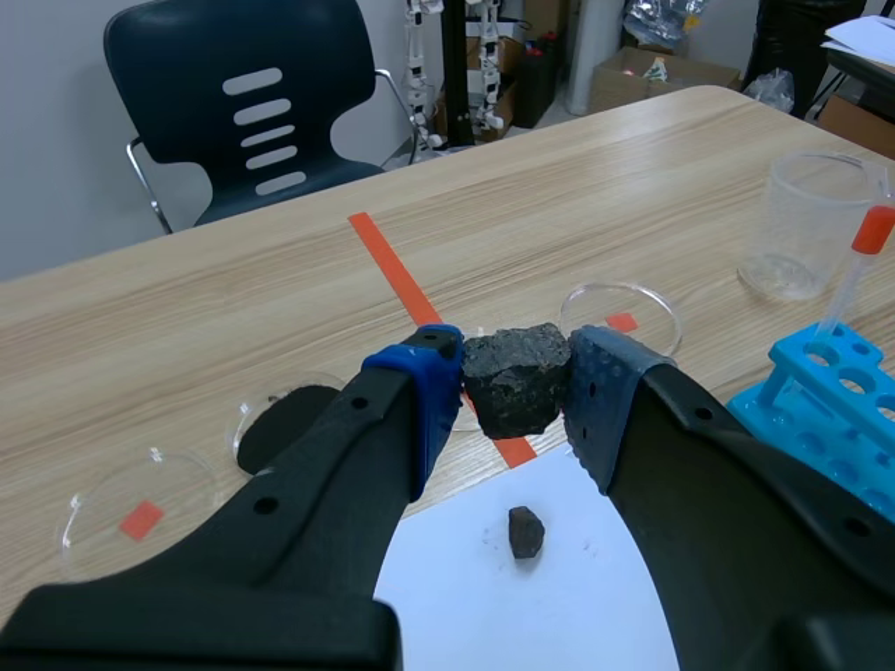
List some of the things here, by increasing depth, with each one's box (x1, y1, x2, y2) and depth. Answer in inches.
1. test tube: [812, 205, 895, 345]; 10.0 in
2. white paper sheet: [376, 446, 678, 671]; 11.2 in
3. blue test tube rack: [727, 324, 895, 523]; 11.3 in
4. clear petri dish: [59, 447, 221, 582]; 13.2 in
5. black disc: [236, 384, 340, 475]; 14.7 in
6. clear plastic beaker: [738, 152, 889, 299]; 15.0 in
7. clear petri dish: [225, 372, 345, 459]; 15.2 in
8. clear petri dish: [559, 282, 682, 356]; 17.0 in
9. dark blue chair: [103, 0, 417, 233]; 39.1 in
10. cardboard box: [589, 48, 740, 113]; 85.9 in
11. cardboard box: [435, 38, 524, 143]; 86.0 in

